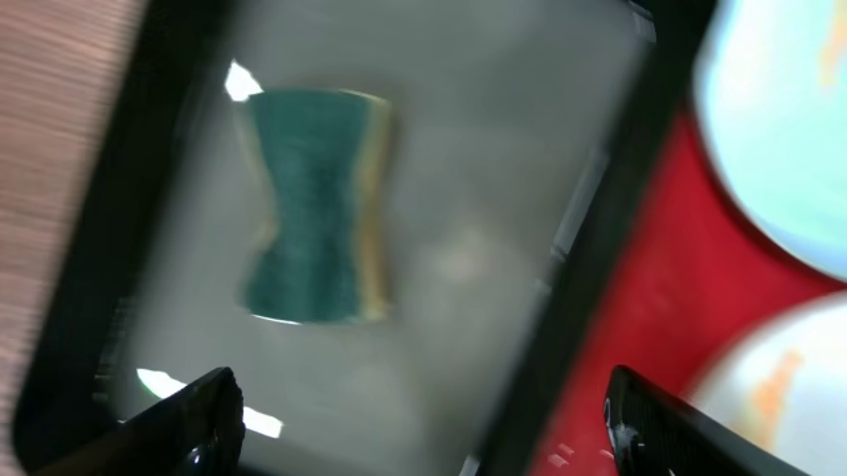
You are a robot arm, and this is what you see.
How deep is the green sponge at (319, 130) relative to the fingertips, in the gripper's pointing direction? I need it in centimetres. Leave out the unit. 9.8
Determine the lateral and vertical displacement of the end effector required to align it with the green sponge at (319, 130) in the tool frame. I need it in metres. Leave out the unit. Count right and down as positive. -0.040, -0.037
